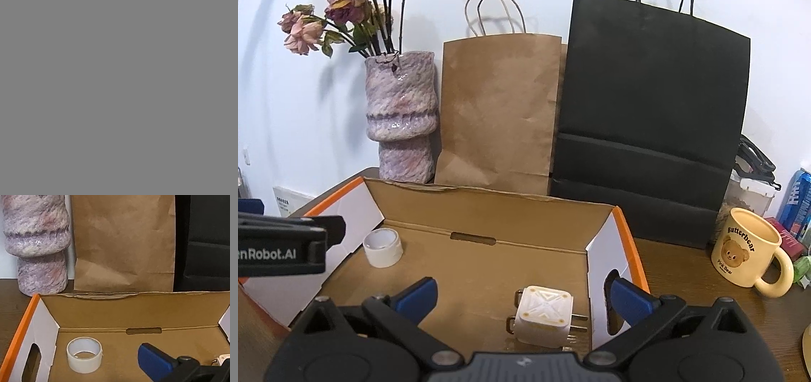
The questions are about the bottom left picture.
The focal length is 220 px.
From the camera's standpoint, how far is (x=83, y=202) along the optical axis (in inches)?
15.70

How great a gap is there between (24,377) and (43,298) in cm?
13.0

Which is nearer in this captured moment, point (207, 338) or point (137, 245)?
point (207, 338)

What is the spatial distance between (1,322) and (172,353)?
284 millimetres

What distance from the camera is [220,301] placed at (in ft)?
1.081

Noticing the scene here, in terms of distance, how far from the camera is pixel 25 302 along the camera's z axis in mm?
400

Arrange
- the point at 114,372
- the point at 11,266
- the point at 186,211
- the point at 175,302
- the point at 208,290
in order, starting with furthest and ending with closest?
the point at 11,266 > the point at 208,290 > the point at 186,211 > the point at 175,302 > the point at 114,372

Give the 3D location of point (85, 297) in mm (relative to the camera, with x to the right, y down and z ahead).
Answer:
(-40, 13, 304)

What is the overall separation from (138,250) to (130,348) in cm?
18.7

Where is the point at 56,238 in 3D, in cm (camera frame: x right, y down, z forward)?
(-10.1, -8.9, 37.1)

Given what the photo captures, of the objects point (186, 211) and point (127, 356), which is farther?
point (186, 211)

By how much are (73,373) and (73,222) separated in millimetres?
306

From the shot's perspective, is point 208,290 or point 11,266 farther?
point 11,266

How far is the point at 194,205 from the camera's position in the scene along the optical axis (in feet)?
1.104

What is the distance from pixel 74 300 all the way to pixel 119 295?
0.064 meters

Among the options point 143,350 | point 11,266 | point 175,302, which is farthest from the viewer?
point 11,266

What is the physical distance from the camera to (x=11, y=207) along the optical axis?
0.321 metres

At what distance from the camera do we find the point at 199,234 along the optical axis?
35.7cm

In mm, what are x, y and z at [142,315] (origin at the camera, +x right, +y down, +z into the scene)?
(42, 40, 329)

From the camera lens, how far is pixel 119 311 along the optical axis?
1.054ft

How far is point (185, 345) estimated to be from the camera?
31.3cm

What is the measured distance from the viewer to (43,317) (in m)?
0.283

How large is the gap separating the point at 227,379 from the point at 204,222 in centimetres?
32.3
